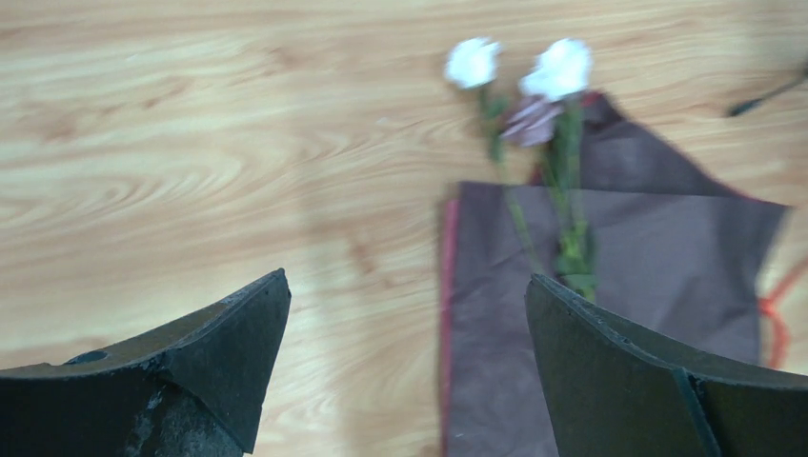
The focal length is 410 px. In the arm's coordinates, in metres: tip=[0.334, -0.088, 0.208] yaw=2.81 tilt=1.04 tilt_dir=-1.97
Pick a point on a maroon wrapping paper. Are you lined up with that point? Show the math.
Maroon wrapping paper: pixel (685, 232)
Where the gripper would land if lowered vertically: (380, 288)
Error right in the image ≈ 0.257 m
Error up in the image ≈ 0.048 m
Image right, in the arm's axes = (cos(yaw), sin(yaw)) = (cos(2.81), sin(2.81)) = (-0.946, 0.326)
Image up, in the arm's axes = (-sin(yaw), cos(yaw)) = (-0.326, -0.946)
Move = error right × image right + error up × image up = 0.257 × (-0.946, 0.326) + 0.048 × (-0.326, -0.946) = (-0.259, 0.038) m
New position = tip + move = (0.334, -0.088) + (-0.259, 0.038) = (0.075, -0.050) m
Length of the move = √((-0.259)² + 0.038²) = 0.262 m
Lined up (within 0.02 m)? 0.262 ≥ 0.02, so no
